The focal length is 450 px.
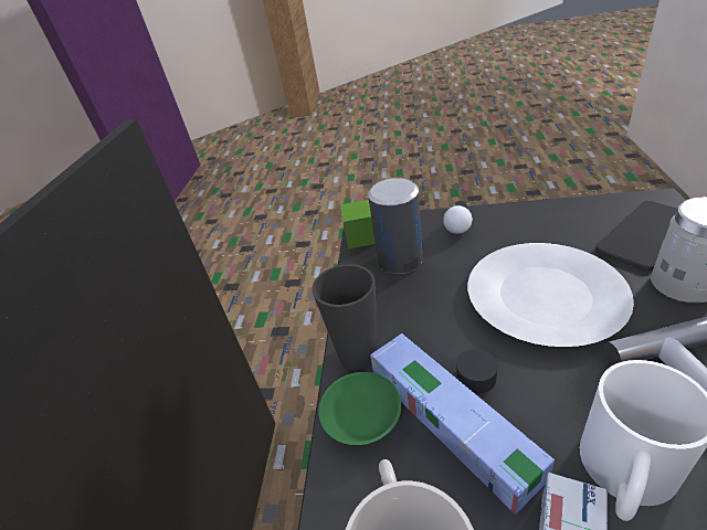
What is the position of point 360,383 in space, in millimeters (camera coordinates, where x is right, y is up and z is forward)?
(8, -129, 485)

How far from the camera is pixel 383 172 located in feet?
7.525

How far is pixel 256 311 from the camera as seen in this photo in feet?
5.271

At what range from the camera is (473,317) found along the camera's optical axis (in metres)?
0.552

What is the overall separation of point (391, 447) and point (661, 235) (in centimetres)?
47.1

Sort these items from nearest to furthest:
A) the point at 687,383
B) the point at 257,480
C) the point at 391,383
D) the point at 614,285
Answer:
the point at 687,383 → the point at 391,383 → the point at 614,285 → the point at 257,480

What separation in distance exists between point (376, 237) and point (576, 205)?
33.6cm

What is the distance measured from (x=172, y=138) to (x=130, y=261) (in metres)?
1.983

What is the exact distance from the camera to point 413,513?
330 mm

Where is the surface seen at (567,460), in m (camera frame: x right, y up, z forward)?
(0.192, -0.177, 0.402)

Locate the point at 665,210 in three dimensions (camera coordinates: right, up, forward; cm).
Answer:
(45.3, 7.9, 64.7)

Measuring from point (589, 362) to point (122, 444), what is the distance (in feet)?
1.988

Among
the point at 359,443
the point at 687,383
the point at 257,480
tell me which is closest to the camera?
the point at 687,383

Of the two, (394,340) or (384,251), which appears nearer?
(394,340)

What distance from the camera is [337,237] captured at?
189.7 cm

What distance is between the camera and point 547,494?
0.343 meters

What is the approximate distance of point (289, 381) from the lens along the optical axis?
134.2 centimetres

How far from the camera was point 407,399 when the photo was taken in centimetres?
45.5

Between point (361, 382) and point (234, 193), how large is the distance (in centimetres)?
203.8

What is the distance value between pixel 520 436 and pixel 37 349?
1.667ft

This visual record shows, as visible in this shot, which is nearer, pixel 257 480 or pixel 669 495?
pixel 669 495

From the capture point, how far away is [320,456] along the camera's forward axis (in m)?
0.439
